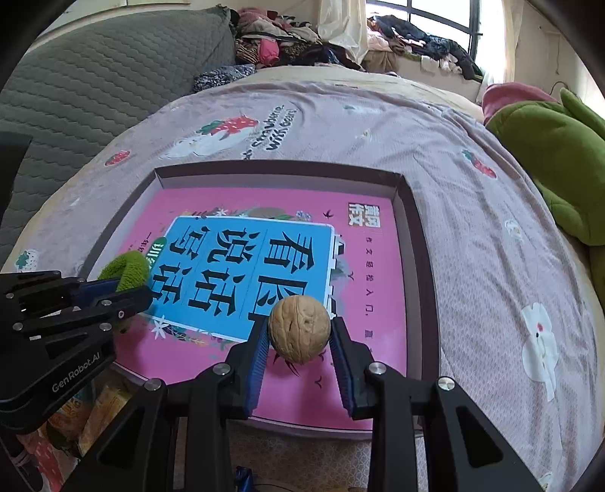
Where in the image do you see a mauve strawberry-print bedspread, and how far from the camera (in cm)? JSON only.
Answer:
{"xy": [472, 226], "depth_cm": 20.3}

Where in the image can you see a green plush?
(548, 151)

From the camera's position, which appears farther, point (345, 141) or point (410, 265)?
point (345, 141)

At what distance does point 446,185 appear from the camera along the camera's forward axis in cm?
24.3

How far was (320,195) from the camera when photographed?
228 millimetres

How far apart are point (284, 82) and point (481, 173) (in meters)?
0.583

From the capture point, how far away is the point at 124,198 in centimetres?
25.2

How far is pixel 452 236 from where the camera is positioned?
0.642 feet

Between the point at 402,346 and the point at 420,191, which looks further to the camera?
the point at 420,191

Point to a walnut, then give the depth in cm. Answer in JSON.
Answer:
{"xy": [298, 333], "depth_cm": 10.0}

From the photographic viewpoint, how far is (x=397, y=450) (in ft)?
0.127

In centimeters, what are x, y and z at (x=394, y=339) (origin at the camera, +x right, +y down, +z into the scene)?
(6.3, 5.0, 14.2)

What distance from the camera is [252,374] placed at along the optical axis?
0.073 m

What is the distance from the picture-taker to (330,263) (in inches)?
7.16

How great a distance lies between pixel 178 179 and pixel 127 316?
0.196 m

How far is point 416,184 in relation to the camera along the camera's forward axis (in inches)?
9.59

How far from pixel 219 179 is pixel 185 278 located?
0.126m

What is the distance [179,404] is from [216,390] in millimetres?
14

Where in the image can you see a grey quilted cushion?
(94, 76)

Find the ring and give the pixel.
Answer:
(128, 271)

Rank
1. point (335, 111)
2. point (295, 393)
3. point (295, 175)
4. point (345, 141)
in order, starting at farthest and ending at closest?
1. point (335, 111)
2. point (345, 141)
3. point (295, 175)
4. point (295, 393)

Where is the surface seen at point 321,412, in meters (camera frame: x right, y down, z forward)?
(0.013, 0.088, 0.119)
